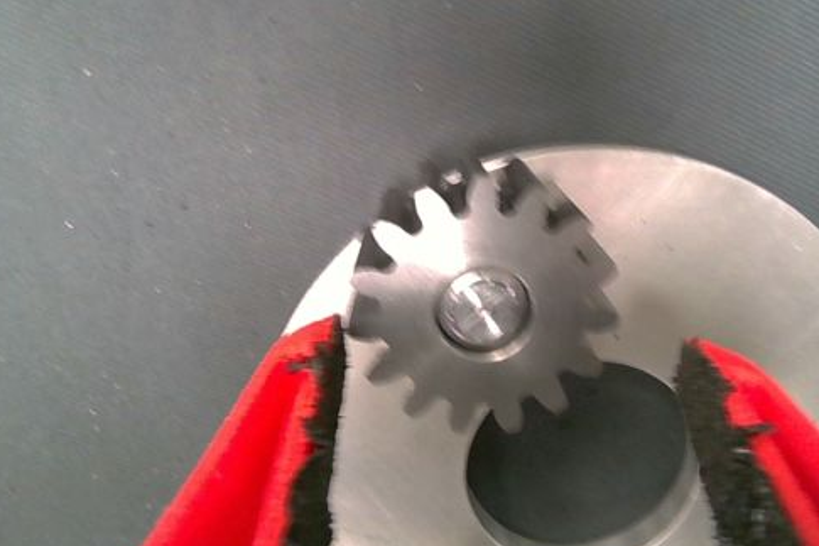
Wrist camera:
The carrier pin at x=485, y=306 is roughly 1.3 centimetres across.
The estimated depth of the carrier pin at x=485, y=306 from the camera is 9.5 centimetres.
